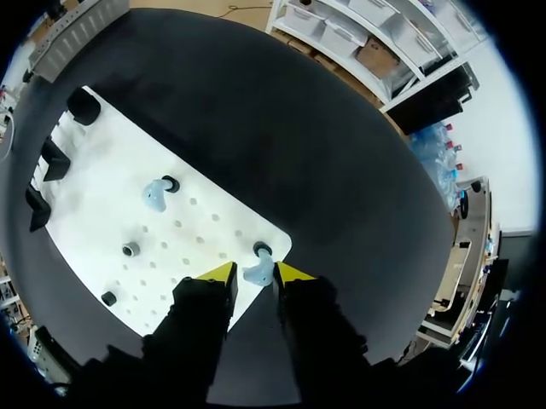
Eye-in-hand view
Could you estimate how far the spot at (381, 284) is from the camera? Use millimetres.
Maybe 158 millimetres.

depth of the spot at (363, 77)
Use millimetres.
It's roughly 957 millimetres from the lens.

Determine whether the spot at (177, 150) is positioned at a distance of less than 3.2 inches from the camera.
Nope.

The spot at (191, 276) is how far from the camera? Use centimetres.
Roughly 11.8 centimetres.

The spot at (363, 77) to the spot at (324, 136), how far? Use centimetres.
It's about 135.9 centimetres.

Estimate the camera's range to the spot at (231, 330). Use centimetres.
That's 12.4 centimetres.

